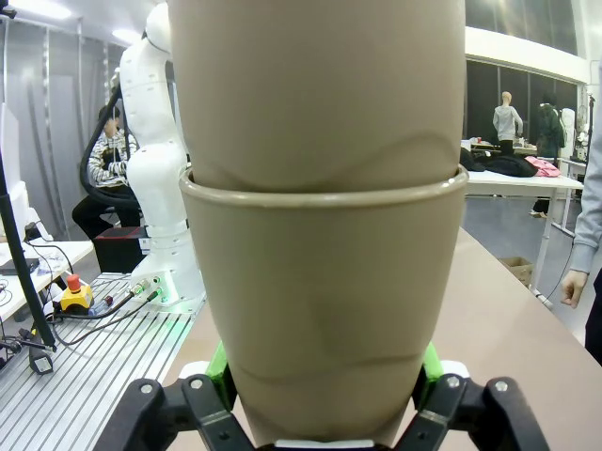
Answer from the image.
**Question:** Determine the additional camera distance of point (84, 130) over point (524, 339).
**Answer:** 3213 millimetres.

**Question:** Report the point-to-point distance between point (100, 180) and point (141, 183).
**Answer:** 2917 millimetres.

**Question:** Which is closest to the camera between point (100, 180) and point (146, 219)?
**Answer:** Point (146, 219).

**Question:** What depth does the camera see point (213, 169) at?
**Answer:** 64 millimetres.

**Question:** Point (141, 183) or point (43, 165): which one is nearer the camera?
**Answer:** Point (141, 183).

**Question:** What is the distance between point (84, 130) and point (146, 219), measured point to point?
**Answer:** 4017 millimetres.

